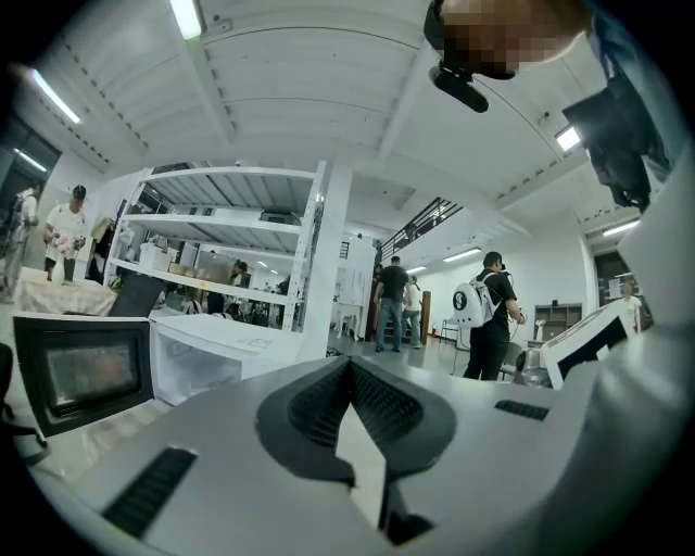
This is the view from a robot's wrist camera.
What's the range from the camera to the white shelving rack at <218, 234>, in meters? A rough figure will do.
Answer:
Its depth is about 1.1m.
Which has the larger depth value, the surface at <453, 224> or the surface at <310, 128>?
Answer:
The surface at <453, 224>, by depth.
For this image, is the camera closer to the white pillar at <335, 251> or not, when compared with the surface at <374, 354>? Return a boolean.
Answer:
true
Looking at this photo, what's the depth of the surface at <304, 318>, in meters? A rough figure will do.
Answer:
Its depth is about 1.3m.
What distance separates the white pillar at <335, 251> from the white shelving rack at <218, 234>, in meters? A rough figure will do.
Answer:
That's roughly 1.0m.
What's the range from the camera to the surface at <333, 226>, in meters? A rough figure will do.
Answer:
It's about 1.4m away.
